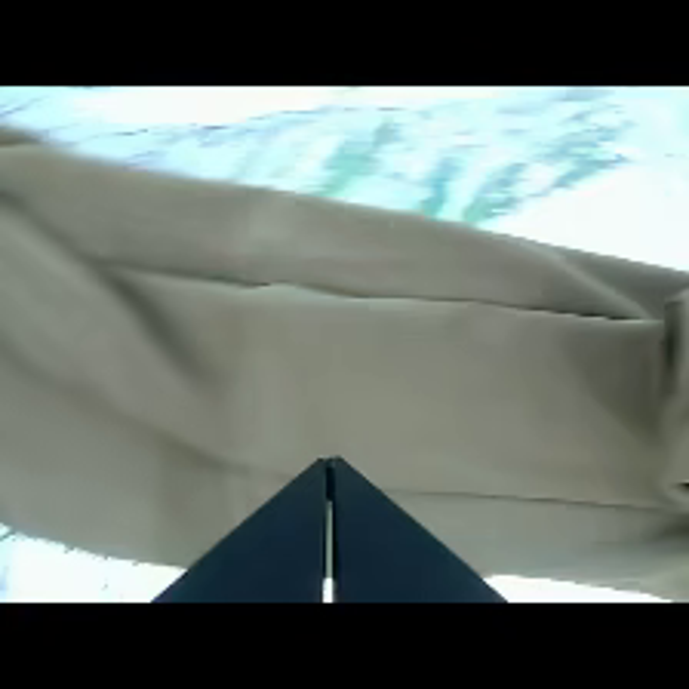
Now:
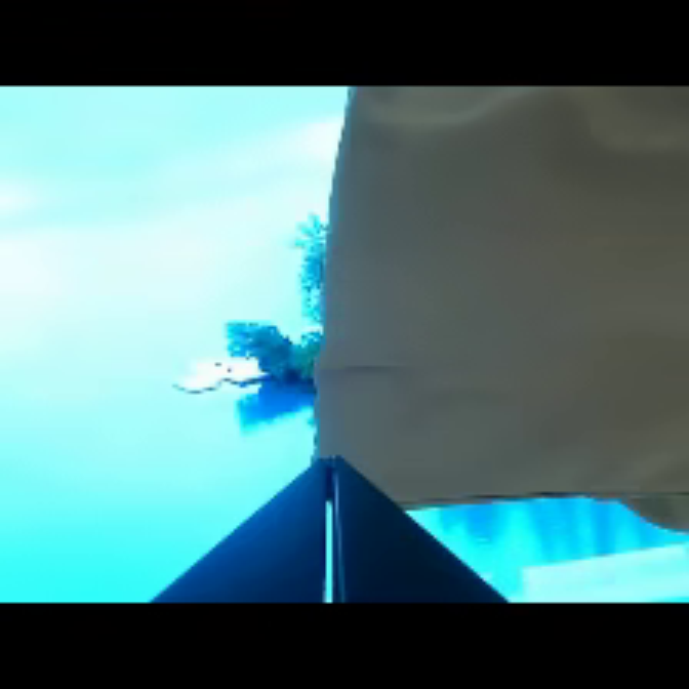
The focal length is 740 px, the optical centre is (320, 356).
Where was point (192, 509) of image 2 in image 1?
out of view
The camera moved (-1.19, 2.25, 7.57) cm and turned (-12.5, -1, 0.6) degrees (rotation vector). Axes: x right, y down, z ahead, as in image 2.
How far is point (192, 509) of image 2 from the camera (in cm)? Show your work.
In image 1: out of view, so can't triangulate
Depth by eye ≈ 37.8 cm
